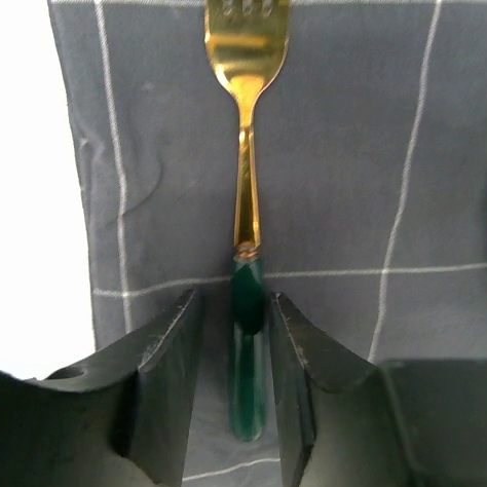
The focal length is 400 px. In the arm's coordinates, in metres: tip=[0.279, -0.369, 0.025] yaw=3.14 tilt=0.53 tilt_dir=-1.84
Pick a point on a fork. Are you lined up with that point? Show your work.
Fork: pixel (247, 33)
Going straight down, the gripper lands at: (235, 298)
Error right in the picture ≈ 0.003 m
Error up in the picture ≈ 0.086 m
Picture right, in the arm's axes = (cos(yaw), sin(yaw)) = (cos(3.14), sin(3.14)) = (-1.000, 0.002)
Picture up, in the arm's axes = (-sin(yaw), cos(yaw)) = (-0.002, -1.000)
Move = error right × picture right + error up × picture up = 0.003 × (-1.000, 0.002) + 0.086 × (-0.002, -1.000) = (-0.003, -0.086) m
Goal = tip + move = (0.279, -0.369) + (-0.003, -0.086) = (0.276, -0.455) m
Distance to move = √((-0.003)² + (-0.086)²) = 0.086 m
Lined up (within 0.02 m)? 0.086 ≥ 0.02, so no
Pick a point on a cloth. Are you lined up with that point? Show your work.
Cloth: pixel (404, 117)
Going straight down, the gripper lands at: (235, 298)
Error right in the picture ≈ 0.053 m
Error up in the picture ≈ 0.064 m
Picture right, in the arm's axes = (cos(yaw), sin(yaw)) = (cos(3.14), sin(3.14)) = (-1.000, 0.002)
Picture up, in the arm's axes = (-sin(yaw), cos(yaw)) = (-0.002, -1.000)
Move = error right × picture right + error up × picture up = 0.053 × (-1.000, 0.002) + 0.064 × (-0.002, -1.000) = (-0.053, -0.064) m
Goal = tip + move = (0.279, -0.369) + (-0.053, -0.064) = (0.226, -0.433) m
Distance to move = √((-0.053)² + (-0.064)²) = 0.083 m
Lined up (within 0.02 m)? 0.083 ≥ 0.02, so no
